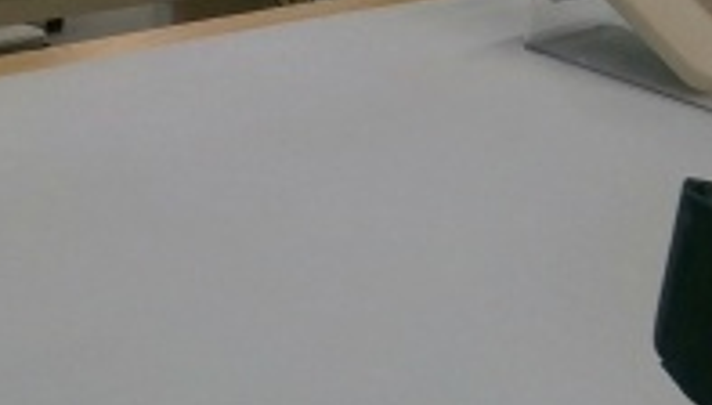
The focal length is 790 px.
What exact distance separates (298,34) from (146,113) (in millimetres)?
168

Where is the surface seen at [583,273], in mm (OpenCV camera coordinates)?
(83, 26, 315)

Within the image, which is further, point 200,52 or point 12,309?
point 200,52

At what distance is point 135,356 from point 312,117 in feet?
0.675

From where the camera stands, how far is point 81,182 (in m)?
0.341

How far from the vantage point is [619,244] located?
0.336m

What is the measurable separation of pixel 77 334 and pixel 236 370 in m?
0.056

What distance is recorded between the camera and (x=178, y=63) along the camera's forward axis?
1.588 feet

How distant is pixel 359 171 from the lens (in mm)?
372

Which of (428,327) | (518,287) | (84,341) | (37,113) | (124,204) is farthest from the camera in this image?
(37,113)

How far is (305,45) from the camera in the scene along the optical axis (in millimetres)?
526

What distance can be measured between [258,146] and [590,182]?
15.4 cm

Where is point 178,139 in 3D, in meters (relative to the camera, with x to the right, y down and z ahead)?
(-0.090, -0.032, 0.388)

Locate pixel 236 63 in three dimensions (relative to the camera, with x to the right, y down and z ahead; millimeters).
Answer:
(-76, -88, 491)

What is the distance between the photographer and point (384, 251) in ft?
1.034

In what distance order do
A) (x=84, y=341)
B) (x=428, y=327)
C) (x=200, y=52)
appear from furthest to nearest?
(x=200, y=52) → (x=428, y=327) → (x=84, y=341)

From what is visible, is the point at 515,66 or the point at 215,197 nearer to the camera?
the point at 215,197

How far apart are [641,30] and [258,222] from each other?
0.926 ft

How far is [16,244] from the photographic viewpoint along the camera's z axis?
295 millimetres

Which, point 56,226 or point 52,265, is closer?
point 52,265

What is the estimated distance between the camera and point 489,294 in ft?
0.977

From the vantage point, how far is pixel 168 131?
0.396 meters

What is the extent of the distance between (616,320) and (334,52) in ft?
0.940
